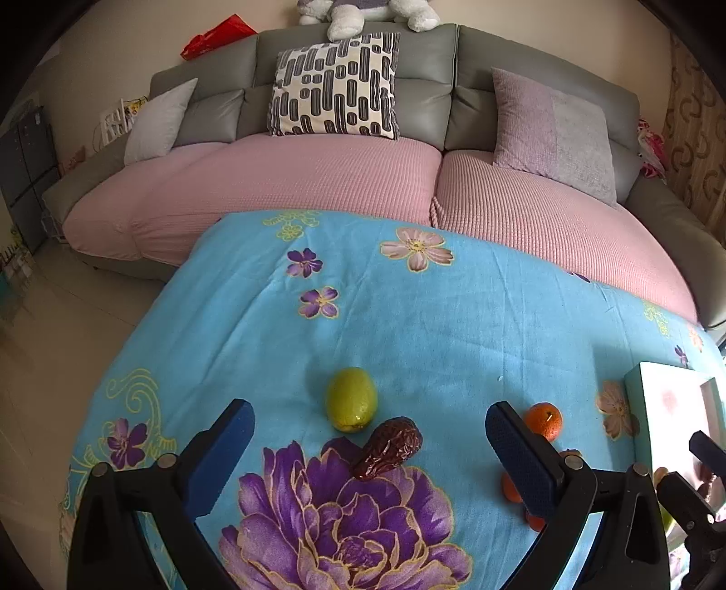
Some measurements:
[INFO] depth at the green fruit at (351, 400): 18.8 centimetres
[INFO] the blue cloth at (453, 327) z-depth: 26.0 centimetres
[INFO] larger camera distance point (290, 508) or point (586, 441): Point (586, 441)
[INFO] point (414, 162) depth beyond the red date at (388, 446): 40.5 centimetres
